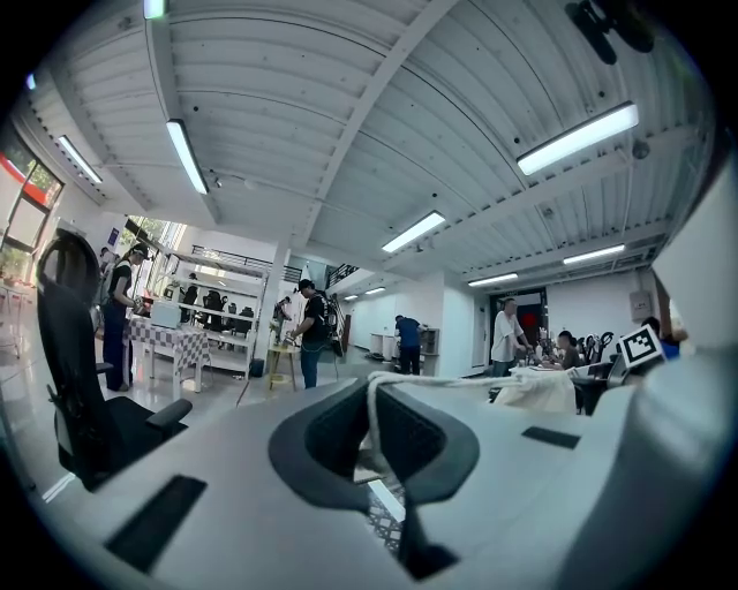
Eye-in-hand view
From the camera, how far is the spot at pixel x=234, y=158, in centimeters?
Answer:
Roughly 153.6cm.
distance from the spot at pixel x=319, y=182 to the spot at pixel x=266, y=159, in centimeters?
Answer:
approx 74.3cm
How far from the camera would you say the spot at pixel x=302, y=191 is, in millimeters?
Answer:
Maybe 2217mm.
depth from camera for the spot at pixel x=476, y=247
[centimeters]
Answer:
Roughly 302.5cm.
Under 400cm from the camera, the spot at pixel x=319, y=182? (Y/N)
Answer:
Y
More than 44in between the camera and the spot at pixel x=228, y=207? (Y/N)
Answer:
Y
